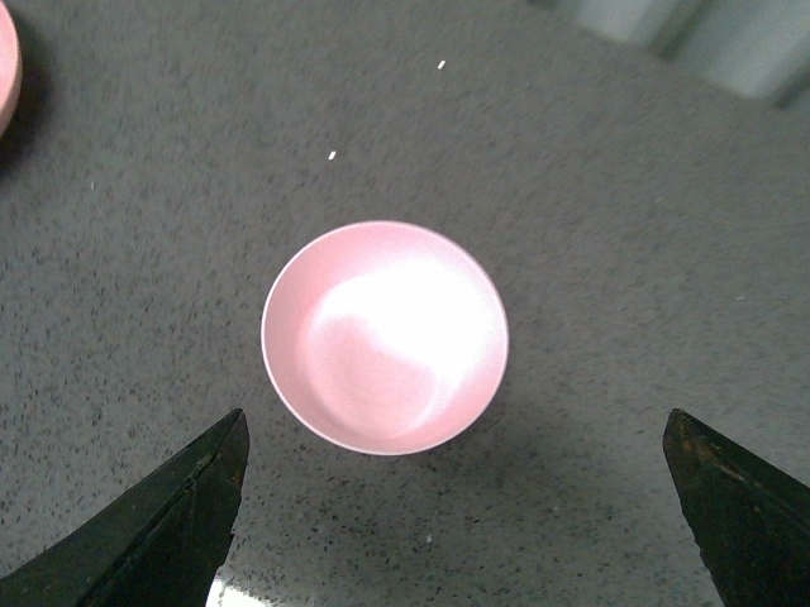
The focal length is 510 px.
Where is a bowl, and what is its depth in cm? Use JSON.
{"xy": [386, 331], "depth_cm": 29.3}
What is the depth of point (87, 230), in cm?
29.4
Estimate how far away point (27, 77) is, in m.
0.333
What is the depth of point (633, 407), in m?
0.298
